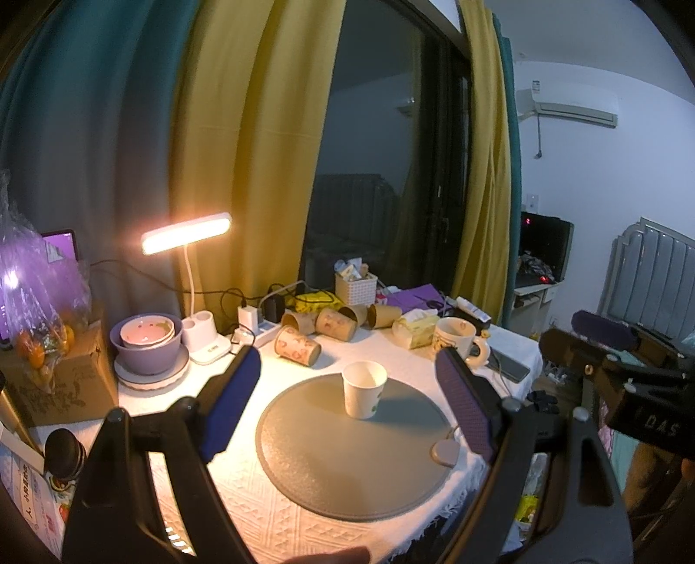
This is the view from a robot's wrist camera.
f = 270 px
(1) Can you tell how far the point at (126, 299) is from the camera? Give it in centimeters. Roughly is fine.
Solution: About 45 centimeters.
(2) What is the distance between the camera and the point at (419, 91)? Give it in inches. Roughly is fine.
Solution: About 46 inches.
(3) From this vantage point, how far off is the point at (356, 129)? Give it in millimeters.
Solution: 963 millimeters or so.
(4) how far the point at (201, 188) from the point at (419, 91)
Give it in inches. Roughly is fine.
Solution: It's about 53 inches.
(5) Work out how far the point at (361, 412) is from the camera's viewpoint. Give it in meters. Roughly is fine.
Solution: It's roughly 0.39 meters from the lens.
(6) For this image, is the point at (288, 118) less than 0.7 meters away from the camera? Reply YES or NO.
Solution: YES
